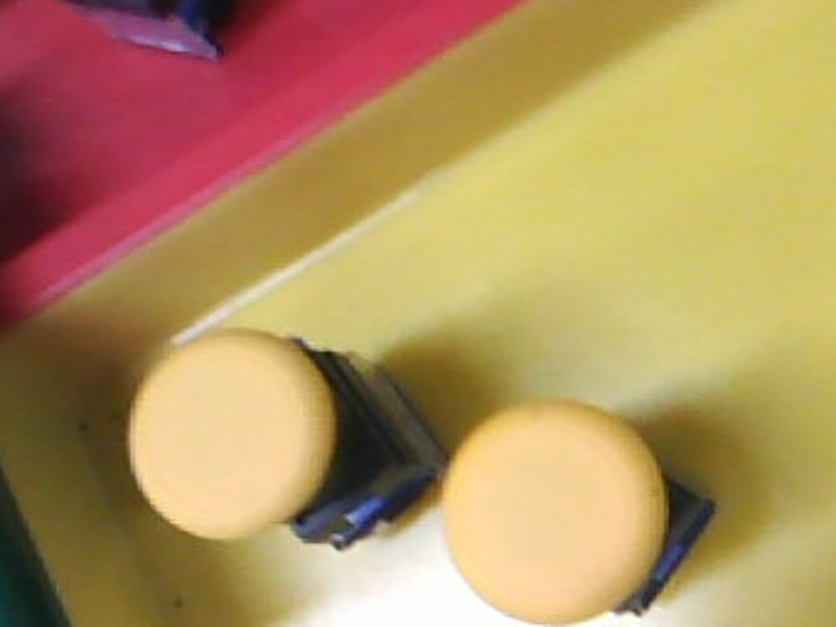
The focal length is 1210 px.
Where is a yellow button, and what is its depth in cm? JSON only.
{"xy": [232, 416], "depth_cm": 21.5}
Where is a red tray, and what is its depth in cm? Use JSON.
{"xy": [35, 146], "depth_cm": 31.6}
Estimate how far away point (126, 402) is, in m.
0.30
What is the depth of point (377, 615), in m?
0.28
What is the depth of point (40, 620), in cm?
23.6
